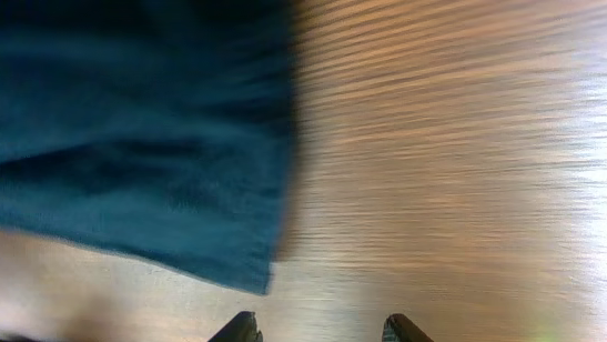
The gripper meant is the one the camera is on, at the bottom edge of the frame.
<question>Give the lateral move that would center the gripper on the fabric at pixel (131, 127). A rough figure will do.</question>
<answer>7 centimeters left.</answer>
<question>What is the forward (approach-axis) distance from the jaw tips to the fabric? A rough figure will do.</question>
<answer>About 6 centimeters.</answer>
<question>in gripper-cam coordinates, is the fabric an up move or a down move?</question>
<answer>Up.</answer>
